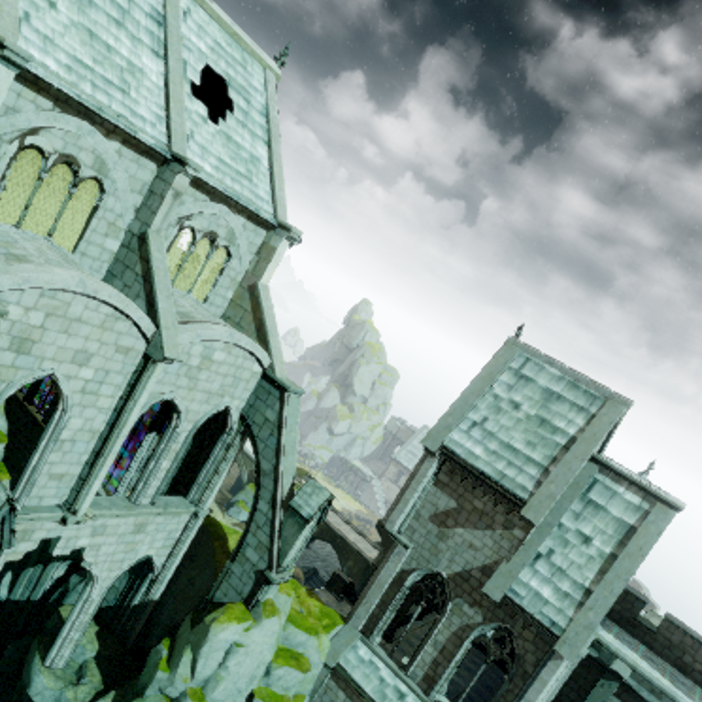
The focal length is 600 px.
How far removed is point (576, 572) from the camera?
22189mm

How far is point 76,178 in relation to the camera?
710 inches

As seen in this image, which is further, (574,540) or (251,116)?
(251,116)

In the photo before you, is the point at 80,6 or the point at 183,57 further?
the point at 183,57

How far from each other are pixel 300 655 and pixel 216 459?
8.25m

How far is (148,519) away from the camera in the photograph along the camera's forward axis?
2205 cm

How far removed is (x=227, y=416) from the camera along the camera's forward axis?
23.2 m

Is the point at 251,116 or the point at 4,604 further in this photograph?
the point at 4,604

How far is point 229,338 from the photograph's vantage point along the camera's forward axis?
2093cm

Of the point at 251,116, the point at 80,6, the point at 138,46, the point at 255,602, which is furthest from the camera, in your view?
the point at 251,116

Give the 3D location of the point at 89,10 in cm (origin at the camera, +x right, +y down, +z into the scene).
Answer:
(-768, -992, 1813)

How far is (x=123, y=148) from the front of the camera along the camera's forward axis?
18678 mm

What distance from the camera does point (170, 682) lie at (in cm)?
2040

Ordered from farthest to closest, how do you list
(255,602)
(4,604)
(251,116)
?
1. (4,604)
2. (251,116)
3. (255,602)

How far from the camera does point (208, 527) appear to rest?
25.5 metres

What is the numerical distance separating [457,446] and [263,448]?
7.81 metres

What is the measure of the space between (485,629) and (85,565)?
15.0 meters

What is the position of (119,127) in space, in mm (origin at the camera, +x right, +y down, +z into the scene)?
(-6892, -6592, 18235)

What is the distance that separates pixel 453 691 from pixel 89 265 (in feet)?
76.7

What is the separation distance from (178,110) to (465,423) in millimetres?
15808

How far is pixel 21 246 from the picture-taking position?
53.7 feet

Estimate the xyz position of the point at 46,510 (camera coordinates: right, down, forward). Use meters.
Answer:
(-9.44, 4.99, 18.29)

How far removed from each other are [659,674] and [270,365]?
19.5 meters
